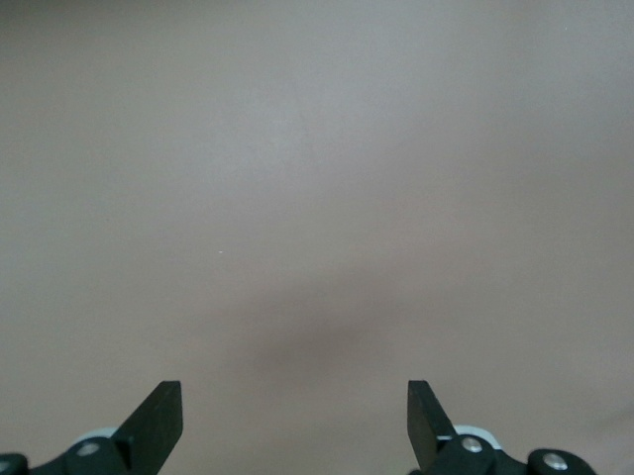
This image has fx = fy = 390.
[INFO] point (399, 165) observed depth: 22.5 in
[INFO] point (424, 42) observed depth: 21.7 in
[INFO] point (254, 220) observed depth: 22.5 in
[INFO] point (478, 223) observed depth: 23.2 in
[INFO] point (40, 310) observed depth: 22.4 in
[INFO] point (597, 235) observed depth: 23.7 in
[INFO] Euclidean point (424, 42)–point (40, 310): 27.2 in
